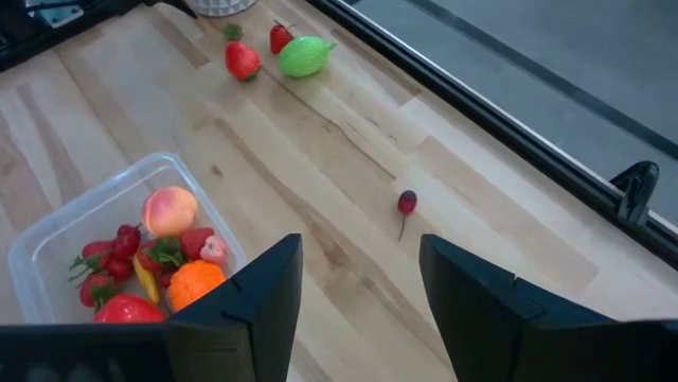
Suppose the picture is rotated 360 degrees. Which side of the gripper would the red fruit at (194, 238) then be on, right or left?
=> left
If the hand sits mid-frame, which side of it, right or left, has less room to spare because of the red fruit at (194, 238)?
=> left
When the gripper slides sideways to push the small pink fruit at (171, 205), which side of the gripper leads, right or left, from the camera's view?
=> left
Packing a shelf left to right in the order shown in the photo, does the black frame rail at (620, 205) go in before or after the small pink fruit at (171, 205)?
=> after
